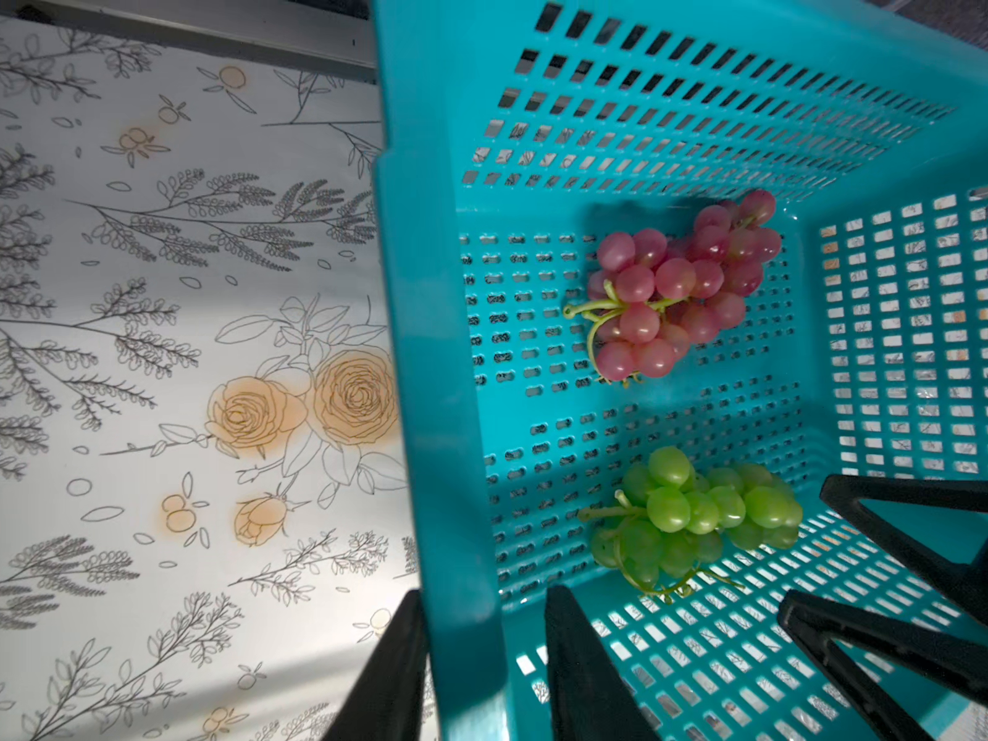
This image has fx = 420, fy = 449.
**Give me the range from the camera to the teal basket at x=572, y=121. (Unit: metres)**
0.16 m

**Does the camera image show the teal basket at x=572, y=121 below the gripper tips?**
No

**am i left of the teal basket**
Yes

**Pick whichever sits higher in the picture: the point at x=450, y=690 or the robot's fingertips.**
The robot's fingertips

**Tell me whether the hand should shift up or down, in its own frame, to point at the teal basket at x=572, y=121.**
Up

